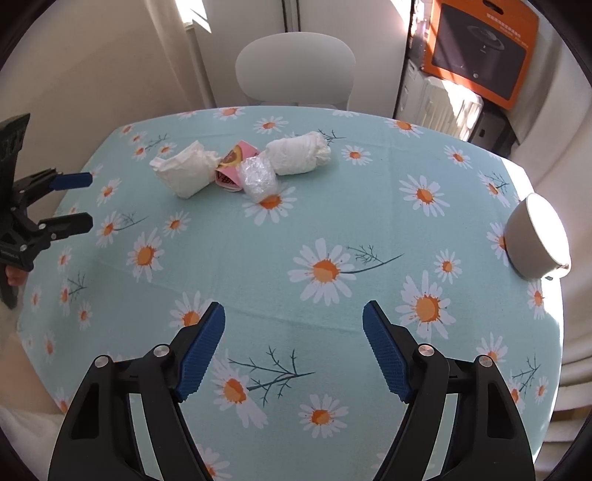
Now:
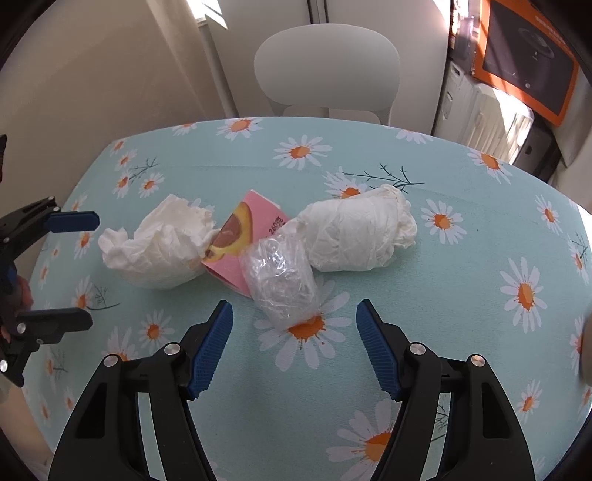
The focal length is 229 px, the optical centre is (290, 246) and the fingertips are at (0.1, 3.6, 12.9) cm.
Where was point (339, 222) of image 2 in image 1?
[285, 145]
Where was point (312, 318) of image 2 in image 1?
[275, 196]
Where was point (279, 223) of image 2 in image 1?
[256, 156]
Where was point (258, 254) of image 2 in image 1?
[245, 163]
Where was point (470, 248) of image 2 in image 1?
[374, 168]
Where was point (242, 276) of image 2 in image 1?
[237, 175]
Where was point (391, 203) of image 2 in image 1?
[313, 137]
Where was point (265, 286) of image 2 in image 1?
[249, 177]
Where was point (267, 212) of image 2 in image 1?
[250, 150]
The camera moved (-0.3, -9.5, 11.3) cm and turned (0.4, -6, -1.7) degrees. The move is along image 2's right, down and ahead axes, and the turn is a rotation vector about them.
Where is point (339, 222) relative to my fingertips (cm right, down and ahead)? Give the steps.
Match in image 1: (285, 145)
Lens distortion: too large to triangulate
Estimated depth ~ 11.7 cm
Right of the camera = (x - centre x) * depth / focal length = (339 - 290) * 11.7 / 229 = 2.5 cm
Down from the camera = (y - centre y) * depth / focal length = (222 - 246) * 11.7 / 229 = -1.2 cm
From the fingertips = (right, down, depth) - fingertips = (2.5, -1.2, 11.7) - (0.1, 3.6, 12.9) = (2.4, -4.8, -1.2) cm
Would closing now pinch that exact spot? no
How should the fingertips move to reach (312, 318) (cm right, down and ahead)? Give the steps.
Match in image 1: (275, 196)
Lens distortion: small
Corrected for the turn = (275, 196) rotated by (-0.4, 6, 1.7) degrees = (300, 198)
Disparity in y = 198 - 318 = -120 px
Pixels from centre = 198 - 246 = -48 px
Depth = (focal length * move down - pixels from centre * move ahead) / disparity = (229 * (-9.5) - (-48) * 11.3) / (-120) = (-2175.5 - (-542.4)) / (-120) = -1633.1 / (-120) = 13.6 cm
Right of the camera ~ 1.4 cm
Down from the camera ~ 4.5 cm
From the fingertips = (right, down, depth) - fingertips = (1.4, 4.5, 13.6) - (0.1, 3.6, 12.9) = (1.3, 0.9, 0.7) cm
Would closing now pinch that exact spot? maybe
